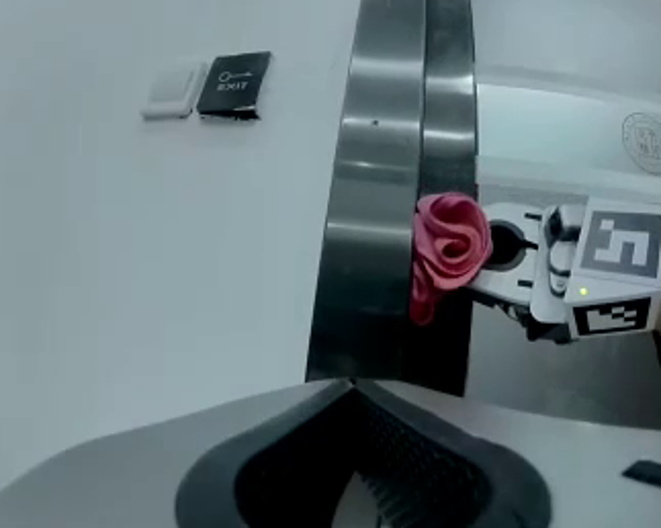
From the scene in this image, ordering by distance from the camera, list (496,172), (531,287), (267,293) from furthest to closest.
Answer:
(496,172) > (267,293) > (531,287)

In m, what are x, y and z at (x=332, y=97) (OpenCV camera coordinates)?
(0.000, -0.199, 0.336)

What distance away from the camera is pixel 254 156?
35.0 cm

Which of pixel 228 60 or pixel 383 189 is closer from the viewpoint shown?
pixel 383 189

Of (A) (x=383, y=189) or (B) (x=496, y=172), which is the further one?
(B) (x=496, y=172)

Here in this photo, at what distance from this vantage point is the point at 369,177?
251 millimetres

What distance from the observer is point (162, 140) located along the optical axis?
38.2cm

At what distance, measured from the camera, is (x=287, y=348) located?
31.8 cm

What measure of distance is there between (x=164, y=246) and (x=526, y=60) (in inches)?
26.47

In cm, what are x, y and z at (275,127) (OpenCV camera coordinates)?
(-6.9, -16.2, 34.8)

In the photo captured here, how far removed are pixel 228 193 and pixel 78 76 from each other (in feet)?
1.550

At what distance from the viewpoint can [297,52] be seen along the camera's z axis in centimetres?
35.2

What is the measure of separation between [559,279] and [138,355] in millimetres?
444

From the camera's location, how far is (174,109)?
0.379m

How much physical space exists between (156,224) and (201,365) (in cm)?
18.1

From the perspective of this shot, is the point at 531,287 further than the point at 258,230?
No

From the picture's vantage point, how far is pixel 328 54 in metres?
0.343

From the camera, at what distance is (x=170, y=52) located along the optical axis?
40.0cm

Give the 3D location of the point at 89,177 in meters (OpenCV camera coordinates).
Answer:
(-0.377, -0.121, 0.407)

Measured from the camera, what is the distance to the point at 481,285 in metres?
0.244

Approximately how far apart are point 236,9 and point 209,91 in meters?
0.170

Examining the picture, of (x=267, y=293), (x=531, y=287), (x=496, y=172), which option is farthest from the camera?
(x=496, y=172)

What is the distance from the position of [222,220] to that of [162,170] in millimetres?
123
